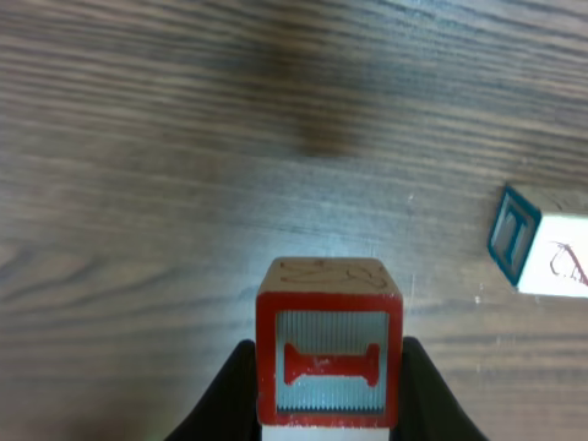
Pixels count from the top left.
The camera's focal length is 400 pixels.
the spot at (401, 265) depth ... 16.4 cm
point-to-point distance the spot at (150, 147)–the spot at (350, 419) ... 11.6 cm
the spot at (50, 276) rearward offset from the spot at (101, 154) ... 2.6 cm
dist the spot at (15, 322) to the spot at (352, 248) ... 16.0 cm
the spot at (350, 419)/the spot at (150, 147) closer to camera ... The spot at (350, 419)
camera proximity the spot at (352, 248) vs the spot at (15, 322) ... The spot at (352, 248)
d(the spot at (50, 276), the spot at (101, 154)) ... 6.5 cm
